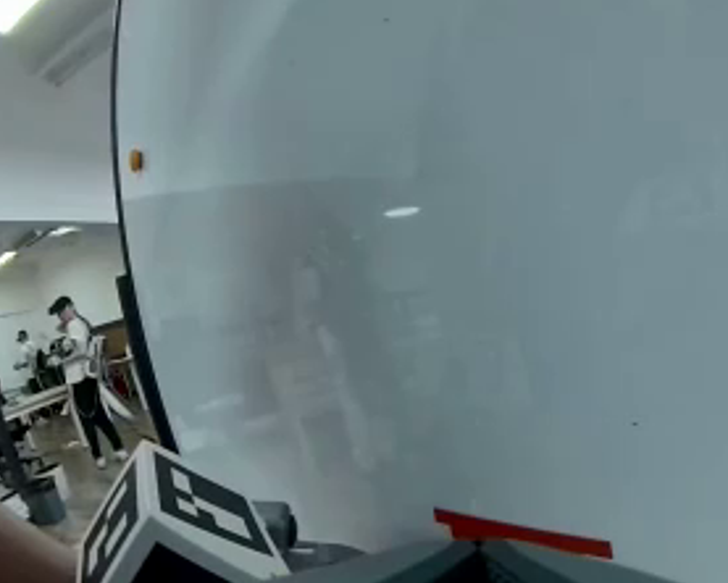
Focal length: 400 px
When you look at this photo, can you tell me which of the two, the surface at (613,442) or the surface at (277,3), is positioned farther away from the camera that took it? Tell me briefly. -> The farther one is the surface at (277,3).
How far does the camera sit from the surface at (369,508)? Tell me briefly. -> Close to 26.1 cm.
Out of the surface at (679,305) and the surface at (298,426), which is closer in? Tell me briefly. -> It's the surface at (679,305).
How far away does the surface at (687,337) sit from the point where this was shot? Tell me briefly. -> It's roughly 11.0 cm from the lens.
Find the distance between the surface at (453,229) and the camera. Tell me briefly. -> Roughly 18.0 cm from the viewpoint.
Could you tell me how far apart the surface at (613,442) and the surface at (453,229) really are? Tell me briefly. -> 11.9 cm or so.
